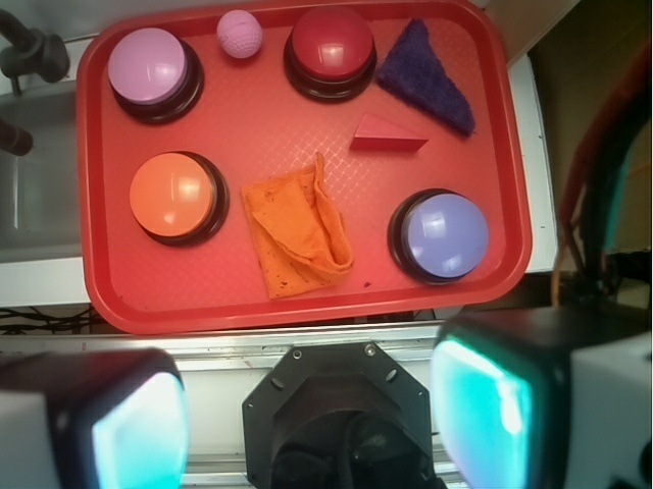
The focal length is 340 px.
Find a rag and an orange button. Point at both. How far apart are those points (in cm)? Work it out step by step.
Rag: at (296, 232), depth ≈ 28.1 cm
Orange button: at (176, 196), depth ≈ 27.6 cm
Gap across the image ≈ 10.4 cm
Depth gap = 28.1 − 27.6 = 0.5 cm
Straight-line distance = √(gap across the image² + depth gap²) = √(10.4² + 0.5²) = 10.4 cm
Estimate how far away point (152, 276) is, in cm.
30.2
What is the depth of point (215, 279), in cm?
30.3
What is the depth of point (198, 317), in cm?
29.4
